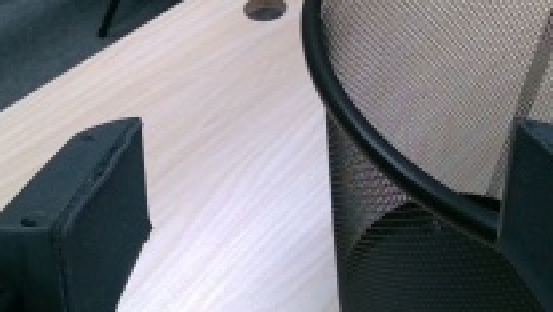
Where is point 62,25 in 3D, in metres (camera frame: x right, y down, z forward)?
(-0.640, -0.393, 1.719)

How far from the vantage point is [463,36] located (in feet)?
0.978

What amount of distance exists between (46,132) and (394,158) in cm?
46.9

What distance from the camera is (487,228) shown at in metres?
0.159

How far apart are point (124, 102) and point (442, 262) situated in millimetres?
440

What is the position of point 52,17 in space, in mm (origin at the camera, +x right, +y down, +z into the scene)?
(-684, -424, 1748)

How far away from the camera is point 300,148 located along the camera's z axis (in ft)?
1.744

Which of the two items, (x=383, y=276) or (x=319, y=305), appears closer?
(x=383, y=276)

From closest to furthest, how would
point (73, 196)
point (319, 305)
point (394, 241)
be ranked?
1. point (73, 196)
2. point (394, 241)
3. point (319, 305)

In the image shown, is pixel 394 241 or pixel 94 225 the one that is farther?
pixel 394 241

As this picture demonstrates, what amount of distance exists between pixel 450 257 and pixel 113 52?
0.514 meters

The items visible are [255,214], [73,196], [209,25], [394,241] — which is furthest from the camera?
[209,25]

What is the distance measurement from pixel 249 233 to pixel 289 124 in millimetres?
125

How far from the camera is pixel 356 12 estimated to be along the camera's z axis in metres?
0.267

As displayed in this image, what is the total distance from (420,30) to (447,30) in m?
0.016

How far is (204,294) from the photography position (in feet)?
1.461

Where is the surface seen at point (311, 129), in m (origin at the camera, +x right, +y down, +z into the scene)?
(0.033, -0.026, 0.545)

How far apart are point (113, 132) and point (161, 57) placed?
544 millimetres

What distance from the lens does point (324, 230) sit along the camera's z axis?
474 millimetres

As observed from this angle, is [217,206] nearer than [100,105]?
Yes

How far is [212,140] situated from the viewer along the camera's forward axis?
1.785 feet

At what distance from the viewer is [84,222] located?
0.254 feet

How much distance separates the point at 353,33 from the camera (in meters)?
0.270
